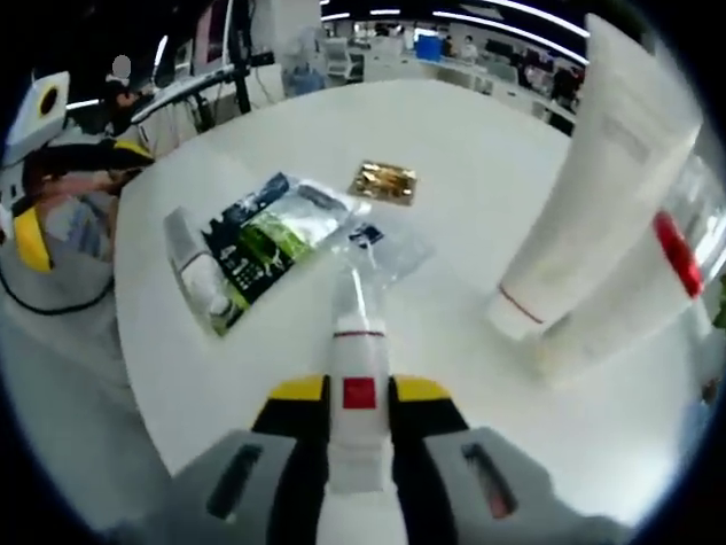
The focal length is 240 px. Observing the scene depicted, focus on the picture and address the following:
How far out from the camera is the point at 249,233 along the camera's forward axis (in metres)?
0.188

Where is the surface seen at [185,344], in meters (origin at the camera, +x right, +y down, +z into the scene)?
(-0.128, 0.053, 0.132)

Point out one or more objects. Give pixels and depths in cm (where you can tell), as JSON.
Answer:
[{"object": "clear pouch", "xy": [388, 247]}, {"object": "small white bottle", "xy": [357, 387], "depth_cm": 10.0}, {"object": "white table", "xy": [479, 170], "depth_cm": 26.8}, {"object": "gold packet", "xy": [382, 180], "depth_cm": 23.9}]

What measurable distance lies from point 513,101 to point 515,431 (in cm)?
234.4

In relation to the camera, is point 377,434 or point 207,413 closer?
point 377,434

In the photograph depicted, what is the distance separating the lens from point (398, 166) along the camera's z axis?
258 millimetres

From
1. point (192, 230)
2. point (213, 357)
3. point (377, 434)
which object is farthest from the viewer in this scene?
point (192, 230)

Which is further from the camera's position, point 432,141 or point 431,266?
point 432,141

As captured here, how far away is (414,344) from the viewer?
0.462 feet

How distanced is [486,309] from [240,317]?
0.567ft

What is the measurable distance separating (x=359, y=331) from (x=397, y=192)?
0.525 feet

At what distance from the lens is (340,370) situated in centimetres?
10.7

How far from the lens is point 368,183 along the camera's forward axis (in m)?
0.236

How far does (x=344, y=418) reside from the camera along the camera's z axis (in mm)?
92

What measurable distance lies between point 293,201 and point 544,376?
0.841ft

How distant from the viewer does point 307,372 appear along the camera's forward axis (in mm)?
130

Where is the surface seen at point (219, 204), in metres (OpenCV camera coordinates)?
(-0.155, -0.073, 0.219)

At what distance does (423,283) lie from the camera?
0.166 metres
